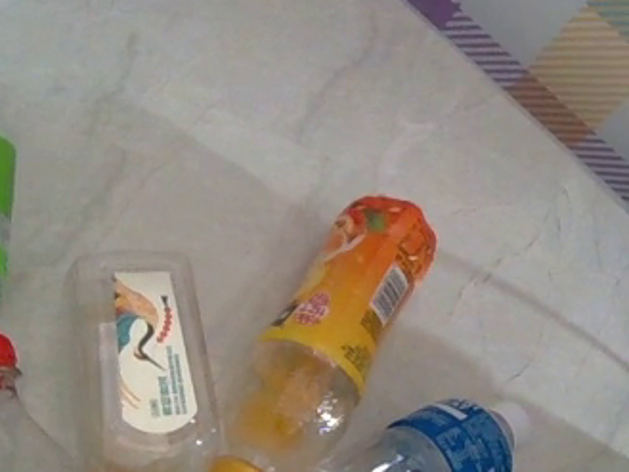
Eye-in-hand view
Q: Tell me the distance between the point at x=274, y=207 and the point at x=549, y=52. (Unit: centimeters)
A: 35.4 centimeters
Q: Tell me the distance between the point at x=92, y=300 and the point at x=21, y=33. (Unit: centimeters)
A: 21.8 centimeters
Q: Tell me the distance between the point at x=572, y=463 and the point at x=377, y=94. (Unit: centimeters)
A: 30.7 centimeters
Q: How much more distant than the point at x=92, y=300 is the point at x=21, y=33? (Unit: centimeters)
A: 13.6 centimeters
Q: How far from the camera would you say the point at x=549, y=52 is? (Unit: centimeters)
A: 69.2 centimeters
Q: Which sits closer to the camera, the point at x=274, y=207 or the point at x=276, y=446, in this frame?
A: the point at x=276, y=446
